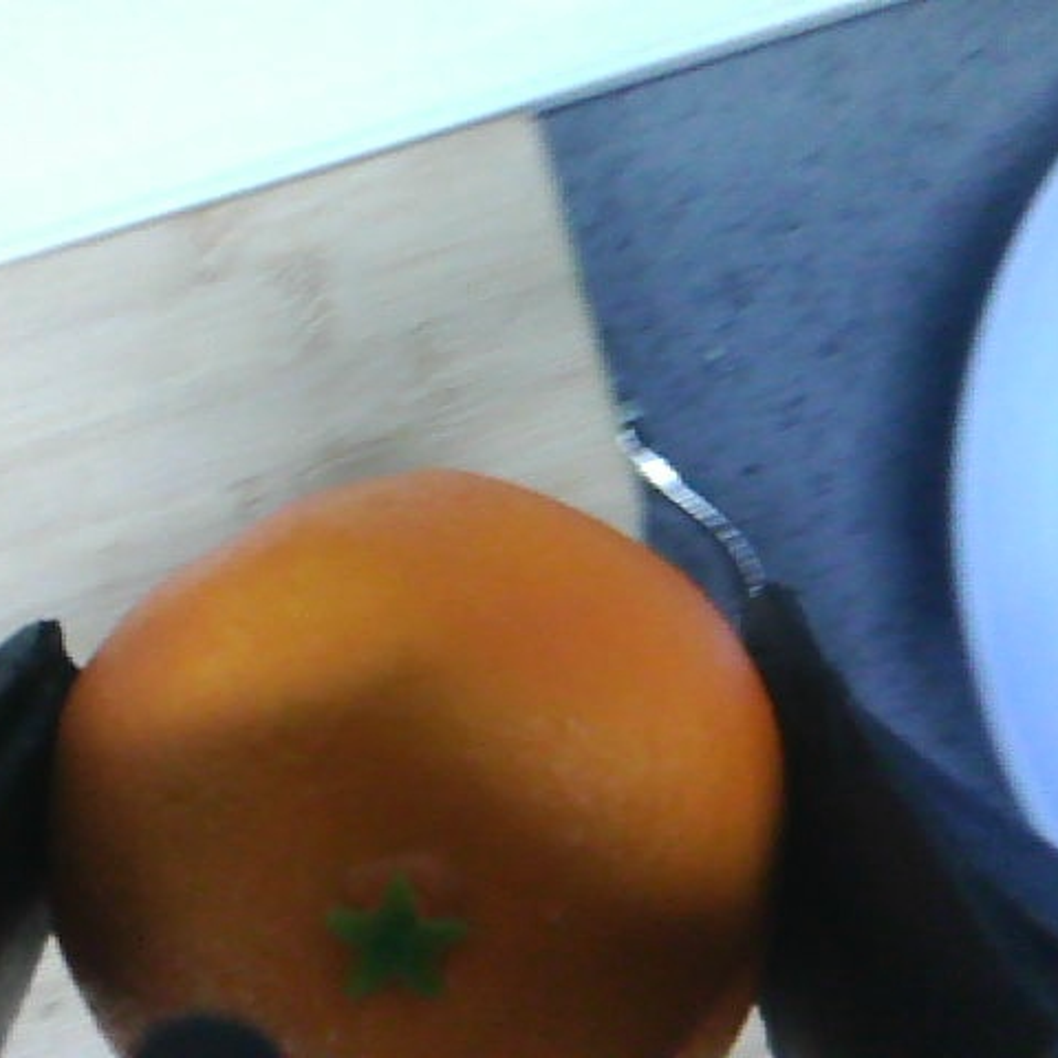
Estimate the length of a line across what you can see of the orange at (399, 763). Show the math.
True size: about 6.4 cm
Edges: (58, 763), (779, 763)
Size in the image = 779 - 58 = 721 px
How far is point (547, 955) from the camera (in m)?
0.081
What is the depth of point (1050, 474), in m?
0.199
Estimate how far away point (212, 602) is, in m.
0.094
